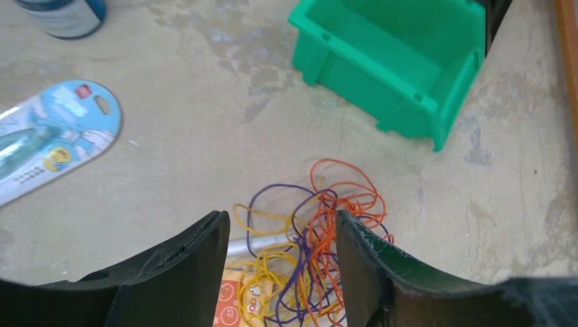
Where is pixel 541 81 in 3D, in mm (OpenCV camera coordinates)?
(303, -98, 361)

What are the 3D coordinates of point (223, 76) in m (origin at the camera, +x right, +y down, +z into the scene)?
(-0.066, -0.088, 0.318)

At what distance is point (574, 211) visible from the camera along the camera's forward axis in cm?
32.9

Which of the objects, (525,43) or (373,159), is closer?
(373,159)

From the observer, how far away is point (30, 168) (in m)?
0.275

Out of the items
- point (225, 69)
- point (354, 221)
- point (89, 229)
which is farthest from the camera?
point (225, 69)

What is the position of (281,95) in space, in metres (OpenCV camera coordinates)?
(-0.008, -0.070, 0.320)

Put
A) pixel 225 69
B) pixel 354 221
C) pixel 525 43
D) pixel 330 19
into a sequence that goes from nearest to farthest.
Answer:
pixel 354 221 < pixel 225 69 < pixel 330 19 < pixel 525 43

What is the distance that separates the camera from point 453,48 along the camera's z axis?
0.318 metres

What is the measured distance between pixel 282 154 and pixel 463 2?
0.215 metres

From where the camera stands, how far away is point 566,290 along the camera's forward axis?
0.031 meters

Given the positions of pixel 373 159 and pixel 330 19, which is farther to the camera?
pixel 330 19

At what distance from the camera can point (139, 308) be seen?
0.063 meters

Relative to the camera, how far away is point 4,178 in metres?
0.270

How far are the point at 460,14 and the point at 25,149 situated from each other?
15.93 inches

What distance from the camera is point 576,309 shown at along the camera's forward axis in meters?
0.030

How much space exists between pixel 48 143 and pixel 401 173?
33.4 cm

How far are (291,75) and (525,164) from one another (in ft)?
0.908

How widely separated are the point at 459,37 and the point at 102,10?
353mm

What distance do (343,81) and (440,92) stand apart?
0.355ft

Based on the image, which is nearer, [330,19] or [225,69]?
[225,69]

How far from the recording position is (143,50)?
0.314 meters

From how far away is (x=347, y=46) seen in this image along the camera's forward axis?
0.250 m
